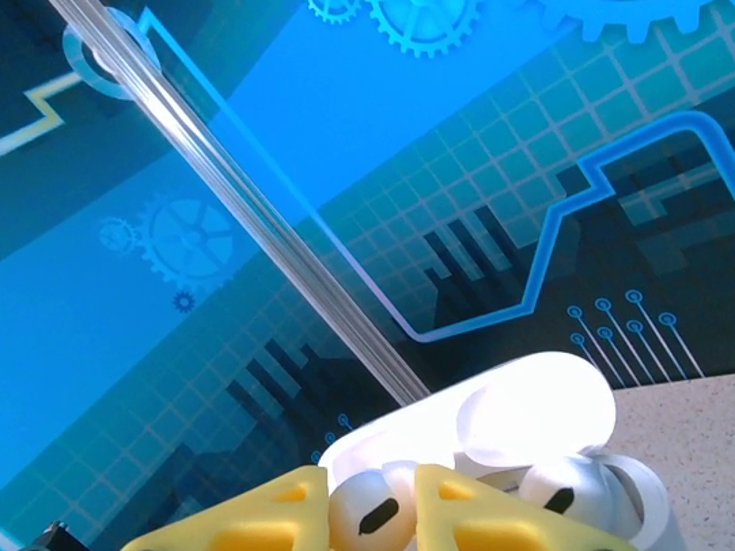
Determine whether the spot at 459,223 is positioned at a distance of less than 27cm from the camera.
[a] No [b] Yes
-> a
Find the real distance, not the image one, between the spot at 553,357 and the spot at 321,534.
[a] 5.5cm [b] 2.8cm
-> a
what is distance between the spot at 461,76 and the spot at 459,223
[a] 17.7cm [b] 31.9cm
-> a
